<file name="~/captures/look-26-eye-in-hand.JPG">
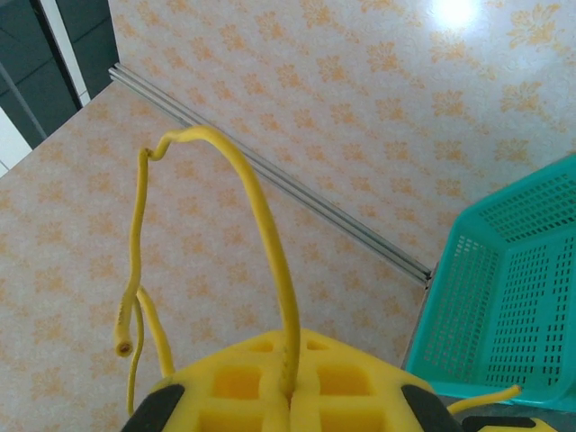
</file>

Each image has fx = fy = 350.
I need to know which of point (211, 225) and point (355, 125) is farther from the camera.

point (211, 225)

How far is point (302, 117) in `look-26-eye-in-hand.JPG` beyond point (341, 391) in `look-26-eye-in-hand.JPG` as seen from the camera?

63.8 centimetres

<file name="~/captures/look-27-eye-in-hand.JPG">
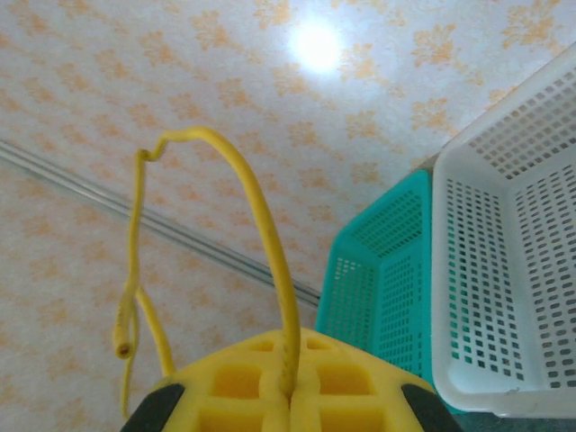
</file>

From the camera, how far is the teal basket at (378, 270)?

69.2 centimetres

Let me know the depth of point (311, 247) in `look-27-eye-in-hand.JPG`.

79.0 centimetres

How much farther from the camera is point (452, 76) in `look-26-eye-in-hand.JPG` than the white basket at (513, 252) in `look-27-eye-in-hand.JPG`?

6.7 centimetres

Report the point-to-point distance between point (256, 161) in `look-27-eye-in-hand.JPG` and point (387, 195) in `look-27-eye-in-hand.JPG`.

23.4 centimetres

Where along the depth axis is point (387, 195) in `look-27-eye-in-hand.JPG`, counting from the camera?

59.5 centimetres

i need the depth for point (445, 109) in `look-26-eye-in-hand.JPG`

54.4 centimetres

